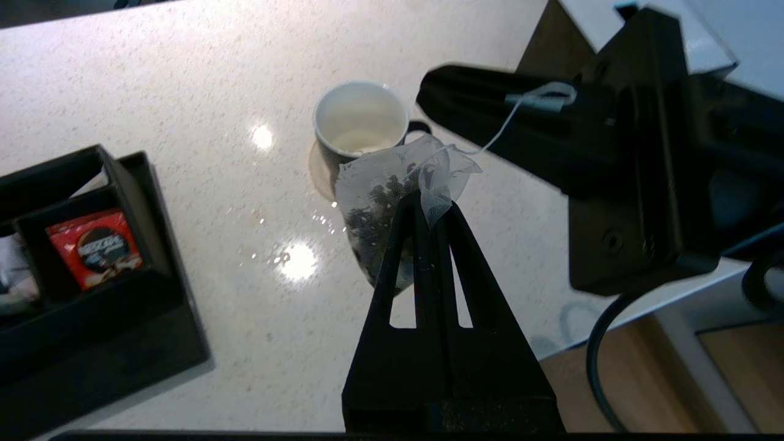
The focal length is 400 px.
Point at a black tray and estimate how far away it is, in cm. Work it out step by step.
Location: (113, 337)
Endpoints: (35, 167), (107, 403)
Span in the image = √((107 - 35)² + (403 - 167)²) = 247 px
Actual span ≈ 21.4 cm
Distance = focal length · actual span / span in the image = 400 · 21.4 / 247 = 34.7 cm
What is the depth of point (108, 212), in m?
0.364
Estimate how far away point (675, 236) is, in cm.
11.7
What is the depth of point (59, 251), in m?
0.355
